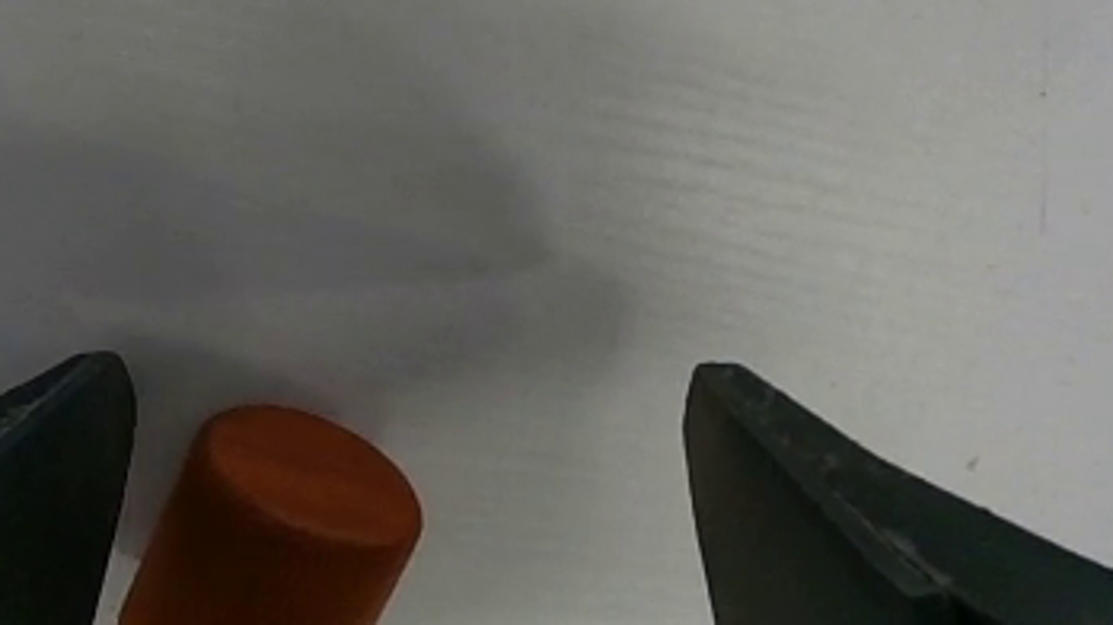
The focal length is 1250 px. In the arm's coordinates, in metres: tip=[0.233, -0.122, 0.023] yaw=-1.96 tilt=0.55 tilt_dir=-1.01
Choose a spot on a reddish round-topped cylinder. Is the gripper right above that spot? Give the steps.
Reddish round-topped cylinder: at (269, 569)
Where the gripper would land: (383, 346)
Offset right in the image ≈ -0.020 m
Offset up in the image ≈ -0.012 m
Image right, in the arm's axes = (cos(yaw), sin(yaw)) = (cos(-1.96), sin(-1.96)) = (-0.379, -0.925)
Image up, in the arm's axes = (-sin(yaw), cos(yaw)) = (0.925, -0.379)
Move = offset right × image right + offset up × image up = -0.020 × (-0.379, -0.925) + (-0.012) × (0.925, -0.379) = (-0.004, 0.023) m
Target = tip + move = (0.233, -0.122) + (-0.004, 0.023) = (0.229, -0.099) m
Length of the move = √((-0.004)² + 0.023²) = 0.023 m
Lined up (within 0.02 m)? 0.023 ≥ 0.02, so no
